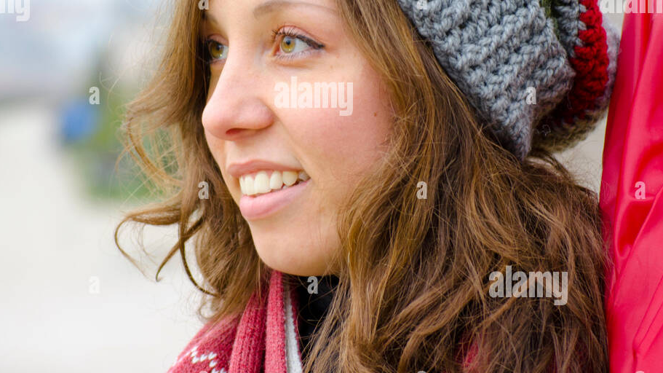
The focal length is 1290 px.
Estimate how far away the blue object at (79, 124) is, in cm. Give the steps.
Endpoints: (75, 99), (75, 143)
Real size ≈ 14.4 cm
Size in the image = 143 - 99 = 44 px
Distance from the camera = focal length * real size / size in the image = 1290 * 14.4 / 44 = 422.2 cm
